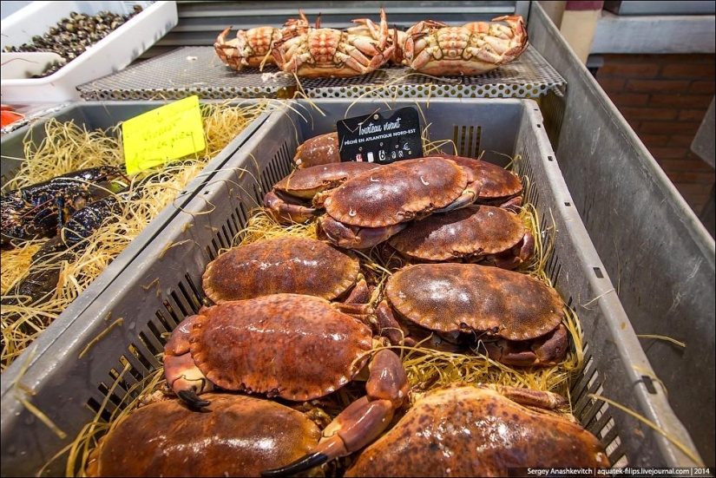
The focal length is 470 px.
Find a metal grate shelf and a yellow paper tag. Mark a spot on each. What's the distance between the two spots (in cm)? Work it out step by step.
Metal grate shelf: at (279, 85), depth ≈ 75.2 cm
Yellow paper tag: at (162, 134), depth ≈ 67.3 cm
Offset across the image ≈ 18.2 cm
Depth offset = 75.2 − 67.3 = 7.9 cm
Distance = √(offset across the image² + depth offset²) = √(18.2² + 7.9²) = 19.8 cm
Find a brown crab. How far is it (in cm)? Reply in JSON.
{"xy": [476, 311], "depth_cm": 45.5}
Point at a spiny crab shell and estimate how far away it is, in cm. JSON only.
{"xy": [274, 346], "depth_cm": 42.6}
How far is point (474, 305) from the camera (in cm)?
45.7
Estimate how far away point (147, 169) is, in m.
0.666
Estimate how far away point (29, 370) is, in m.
0.368
